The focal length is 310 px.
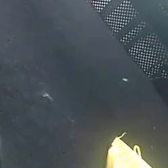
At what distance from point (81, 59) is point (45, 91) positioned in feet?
0.307

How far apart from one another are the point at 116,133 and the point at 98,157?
4.9 centimetres

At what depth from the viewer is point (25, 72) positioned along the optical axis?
29.0 cm

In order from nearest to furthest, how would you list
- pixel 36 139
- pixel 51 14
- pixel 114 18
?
pixel 36 139, pixel 51 14, pixel 114 18

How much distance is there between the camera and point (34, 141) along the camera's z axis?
0.248 metres

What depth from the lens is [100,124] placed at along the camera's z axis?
324 mm

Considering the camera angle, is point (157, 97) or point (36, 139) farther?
point (157, 97)

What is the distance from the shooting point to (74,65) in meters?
0.357

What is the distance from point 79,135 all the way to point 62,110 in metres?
0.029

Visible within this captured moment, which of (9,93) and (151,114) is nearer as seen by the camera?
(9,93)

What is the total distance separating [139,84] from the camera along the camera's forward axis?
43.7cm

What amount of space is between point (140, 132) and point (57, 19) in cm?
17.0

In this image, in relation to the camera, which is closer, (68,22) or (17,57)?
(17,57)

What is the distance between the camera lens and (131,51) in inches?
20.67

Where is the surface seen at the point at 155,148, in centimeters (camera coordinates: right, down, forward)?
(8.2, 7.4, 36.9)

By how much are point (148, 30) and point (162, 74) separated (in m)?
0.072

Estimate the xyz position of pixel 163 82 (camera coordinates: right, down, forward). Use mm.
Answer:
(123, -2, 510)

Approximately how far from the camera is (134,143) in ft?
1.129

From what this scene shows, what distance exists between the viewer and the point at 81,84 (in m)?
0.343

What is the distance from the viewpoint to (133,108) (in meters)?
0.388

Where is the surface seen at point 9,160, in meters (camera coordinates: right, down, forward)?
(-0.055, 0.057, 0.220)

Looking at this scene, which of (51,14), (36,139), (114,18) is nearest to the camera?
(36,139)
